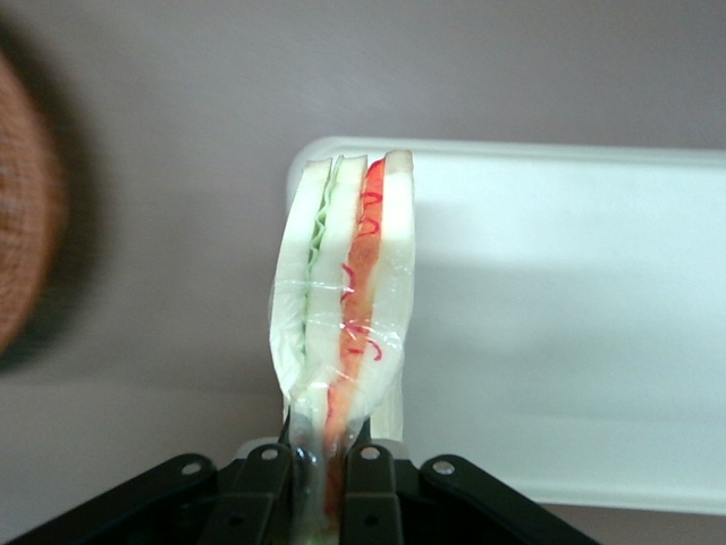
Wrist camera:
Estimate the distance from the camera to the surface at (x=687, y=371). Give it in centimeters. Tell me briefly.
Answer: Around 32.2 cm.
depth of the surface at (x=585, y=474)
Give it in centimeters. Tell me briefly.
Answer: 34.3 cm.
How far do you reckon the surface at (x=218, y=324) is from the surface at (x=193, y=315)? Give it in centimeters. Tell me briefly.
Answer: Looks like 2.0 cm.
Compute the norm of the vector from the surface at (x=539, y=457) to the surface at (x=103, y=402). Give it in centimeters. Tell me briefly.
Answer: 34.9 cm or so.
